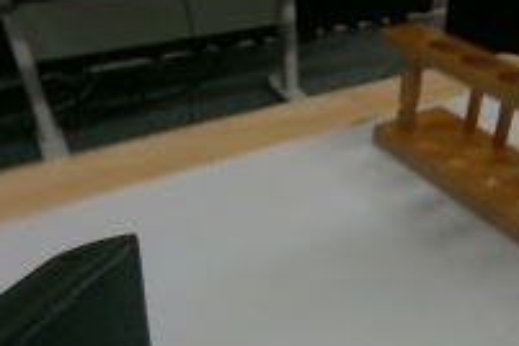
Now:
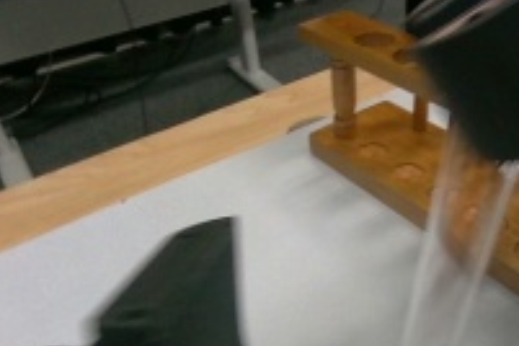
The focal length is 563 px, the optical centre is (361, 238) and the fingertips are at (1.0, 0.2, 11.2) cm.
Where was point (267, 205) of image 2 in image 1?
[332, 179]
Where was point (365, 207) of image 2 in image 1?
[419, 188]
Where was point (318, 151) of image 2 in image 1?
[381, 140]
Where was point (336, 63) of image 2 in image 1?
[409, 65]
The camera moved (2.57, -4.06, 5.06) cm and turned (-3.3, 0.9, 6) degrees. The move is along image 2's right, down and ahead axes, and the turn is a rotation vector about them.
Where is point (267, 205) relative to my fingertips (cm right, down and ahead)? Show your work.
In image 1: (332, 179)
Lens distortion: small
Without the rotation = (332, 179) rotated by (3.3, -0.9, -6) degrees = (315, 150)
Parallax in y = 150 - 205 = -55 px
Pixels from centre = 150 - 238 = -88 px
Depth = (focal length × move down - pixels from centre × move ahead) / parallax = (563 × (-4.06) - (-88) × 5.06) / (-55) = (-2285.78 - (-445.28)) / (-55) = -1840.5 / (-55) = 33.5 cm
Right of the camera = (x - centre x) × depth / focal length = (267 - 361) × 33.5 / 563 = -5.6 cm
Down from the camera = (y - centre y) × depth / focal length = (205 - 238) × 33.5 / 563 = -2.0 cm
From the fingertips = (right, down, depth) - fingertips = (-5.6, -2.0, 33.5) - (1.0, 0.2, 11.2) = (-6.6, -2.2, 22.3) cm
Would closing now pinch that exact spot? no
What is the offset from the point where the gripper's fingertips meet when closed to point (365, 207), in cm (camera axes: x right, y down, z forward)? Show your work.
In image 1: (419, 188)
Lens distortion: small
Without the rotation = (419, 188) rotated by (3.3, -0.9, -6) degrees = (403, 150)
Parallax in y = 150 - 207 = -57 px
Pixels from centre = 150 - 238 = -88 px
Depth = (focal length × move down - pixels from centre × move ahead) / parallax = (563 × (-4.06) - (-88) × 5.06) / (-57) = (-2285.78 - (-445.28)) / (-57) = -1840.5 / (-57) = 32.3 cm
Right of the camera = (x - centre x) × depth / focal length = (365 - 361) × 32.3 / 563 = 0.2 cm
Down from the camera = (y - centre y) × depth / focal length = (207 - 238) × 32.3 / 563 = -1.8 cm
From the fingertips = (right, down, depth) - fingertips = (0.2, -1.8, 32.3) - (1.0, 0.2, 11.2) = (-0.8, -2.0, 21.1) cm
Would closing now pinch that exact spot? no
